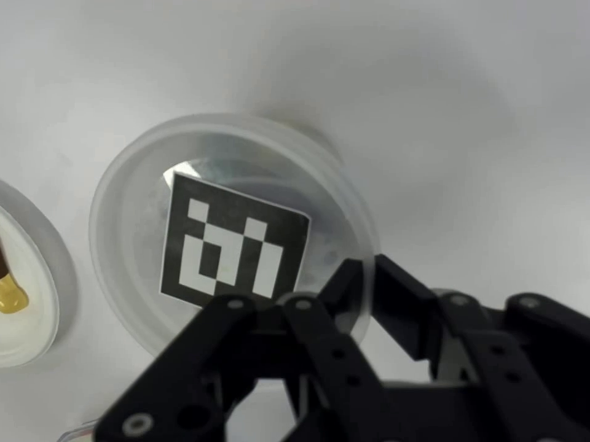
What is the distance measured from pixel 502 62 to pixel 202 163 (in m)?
0.143

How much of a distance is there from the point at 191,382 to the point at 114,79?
20.1 cm

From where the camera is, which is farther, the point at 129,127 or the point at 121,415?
the point at 129,127

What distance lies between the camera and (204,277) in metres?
0.188

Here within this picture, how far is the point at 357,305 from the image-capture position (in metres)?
0.126

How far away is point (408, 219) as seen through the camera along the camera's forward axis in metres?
0.245

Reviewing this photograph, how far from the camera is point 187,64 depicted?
0.764 ft

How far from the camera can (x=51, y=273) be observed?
29.4 centimetres

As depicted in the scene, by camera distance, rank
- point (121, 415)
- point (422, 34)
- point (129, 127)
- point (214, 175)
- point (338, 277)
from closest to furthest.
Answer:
1. point (121, 415)
2. point (338, 277)
3. point (214, 175)
4. point (422, 34)
5. point (129, 127)

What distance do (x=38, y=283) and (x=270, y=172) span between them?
22.1cm

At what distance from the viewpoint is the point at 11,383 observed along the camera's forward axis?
0.358 metres

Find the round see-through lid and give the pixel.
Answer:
(134, 214)

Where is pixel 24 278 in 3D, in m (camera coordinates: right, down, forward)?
(-0.188, 0.040, 0.308)

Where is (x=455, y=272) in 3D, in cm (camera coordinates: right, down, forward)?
(8.9, 2.8, 25.2)

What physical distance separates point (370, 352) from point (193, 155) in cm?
10.6

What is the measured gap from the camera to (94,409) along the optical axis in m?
0.352

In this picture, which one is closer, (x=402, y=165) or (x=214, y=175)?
(x=214, y=175)

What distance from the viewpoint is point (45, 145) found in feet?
0.874
